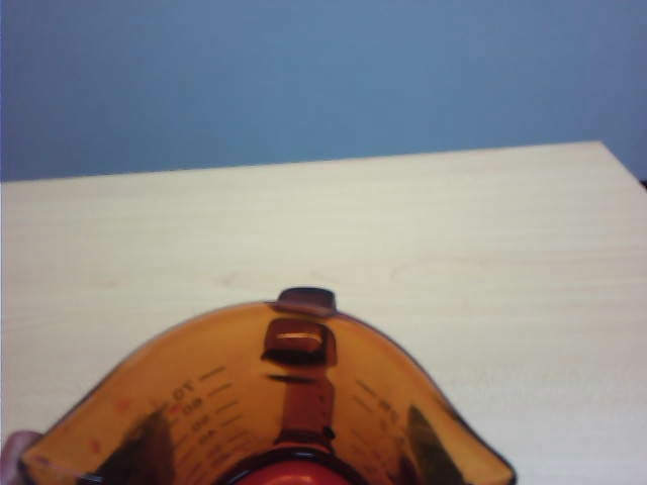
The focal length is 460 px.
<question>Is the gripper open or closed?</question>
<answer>It's not possible to tell, as no gripper jaws can be clearly seen.</answer>
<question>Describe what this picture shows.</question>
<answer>A see-through amber container with measuring marks is in front of a pale wood-look tabletop, with a plain blue surface behind it.</answer>
<question>Find the depth of the cup @ x=273, y=403. Report lengths in inches. A rough figure will do.</question>
<answer>4 inches</answer>
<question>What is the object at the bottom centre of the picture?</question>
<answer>A see-through amber measuring container</answer>
